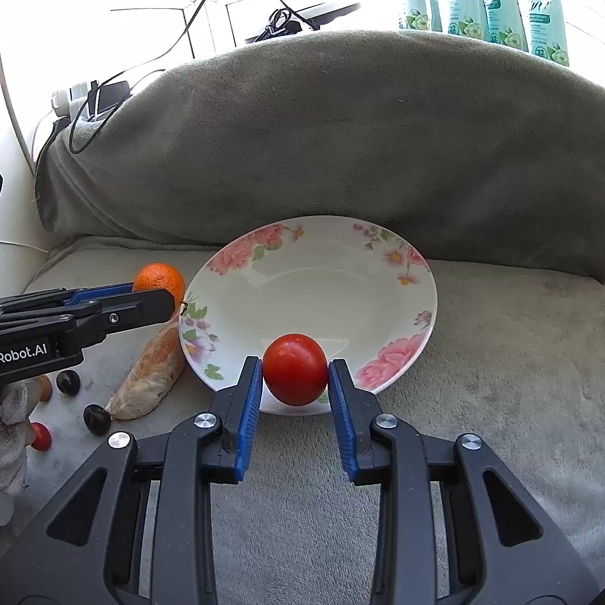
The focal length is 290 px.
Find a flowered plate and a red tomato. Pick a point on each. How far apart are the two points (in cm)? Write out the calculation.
Flowered plate: pixel (345, 282), depth ≈ 22.0 cm
Red tomato: pixel (293, 364), depth ≈ 11.3 cm
Gap in the image plane ≈ 5.5 cm
Depth gap = 22.0 - 11.3 = 10.7 cm
Total distance = sqrt(gap in the image plane^2 + depth gap^2) = sqrt(5.5^2 + 10.7^2) = 12.0 cm
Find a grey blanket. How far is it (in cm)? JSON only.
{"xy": [482, 152], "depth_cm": 15.4}
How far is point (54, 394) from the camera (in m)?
0.192
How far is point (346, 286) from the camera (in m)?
0.218
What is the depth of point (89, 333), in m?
0.097
